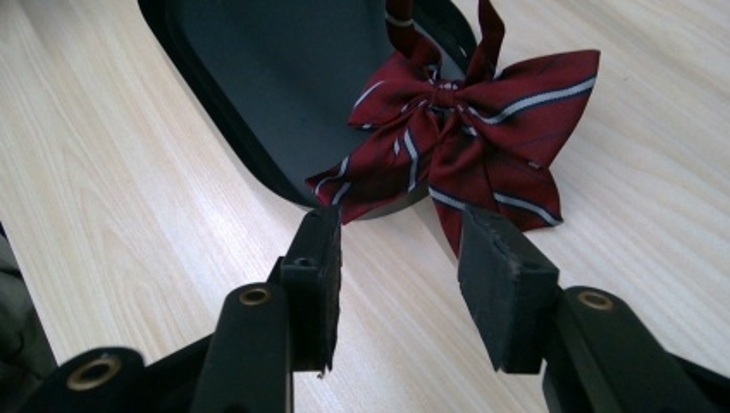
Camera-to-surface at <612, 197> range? 20.4 centimetres
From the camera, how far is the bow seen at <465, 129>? 18.6 centimetres
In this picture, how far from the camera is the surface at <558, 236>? 20.4 centimetres
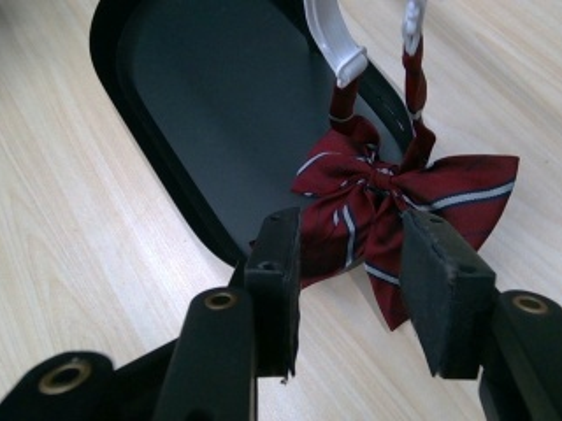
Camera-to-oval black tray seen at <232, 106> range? 29.3 centimetres
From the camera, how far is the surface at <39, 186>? 32.0 centimetres
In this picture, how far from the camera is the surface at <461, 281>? 6.8 centimetres
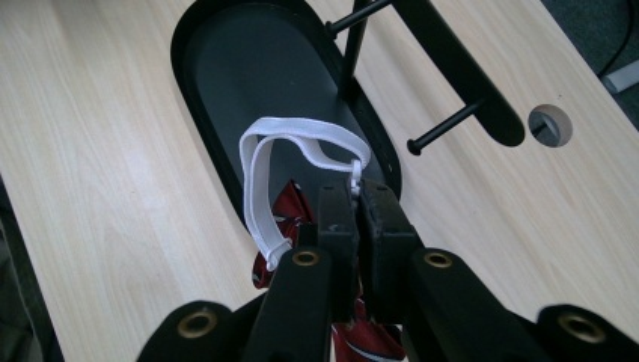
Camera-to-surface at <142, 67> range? 34.2 centimetres
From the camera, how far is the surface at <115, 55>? 34.4 centimetres
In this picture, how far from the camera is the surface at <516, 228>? 32.4 centimetres
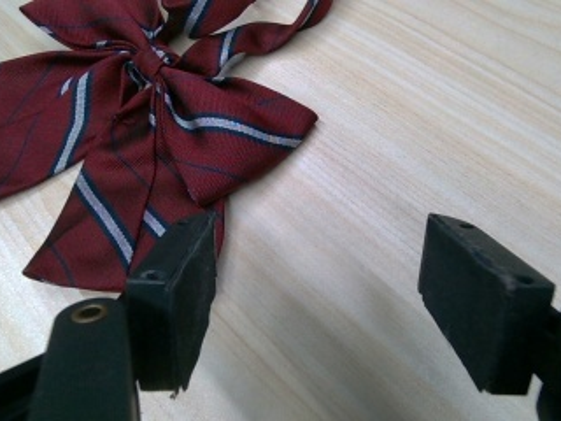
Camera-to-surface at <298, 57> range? 16.5 centimetres
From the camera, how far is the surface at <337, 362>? 11.8 centimetres
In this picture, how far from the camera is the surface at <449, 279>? 8.3 centimetres
